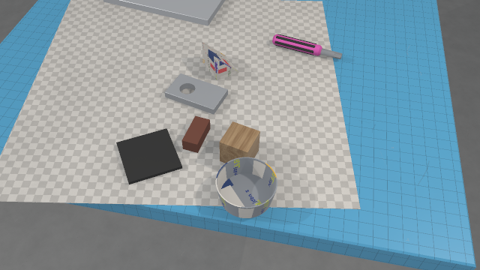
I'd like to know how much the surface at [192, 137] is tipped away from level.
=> 0°.
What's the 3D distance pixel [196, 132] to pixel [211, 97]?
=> 2.7 in.
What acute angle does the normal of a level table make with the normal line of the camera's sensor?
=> 41°.
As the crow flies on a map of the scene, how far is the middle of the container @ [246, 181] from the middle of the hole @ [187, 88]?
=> 7.1 in.
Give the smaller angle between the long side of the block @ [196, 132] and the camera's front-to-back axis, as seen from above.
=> 17°.
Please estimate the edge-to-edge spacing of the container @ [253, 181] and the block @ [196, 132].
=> 2.0 in.
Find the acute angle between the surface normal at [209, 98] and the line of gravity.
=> 0°.
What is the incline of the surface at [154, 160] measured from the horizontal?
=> 0°.
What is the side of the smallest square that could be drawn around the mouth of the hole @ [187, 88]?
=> 0.8 in.
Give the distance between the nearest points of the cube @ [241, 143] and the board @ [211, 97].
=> 2.0 in.
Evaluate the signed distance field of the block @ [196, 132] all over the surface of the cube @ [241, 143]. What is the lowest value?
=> 1.2 in.
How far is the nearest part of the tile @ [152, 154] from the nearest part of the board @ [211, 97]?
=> 2.0 in.
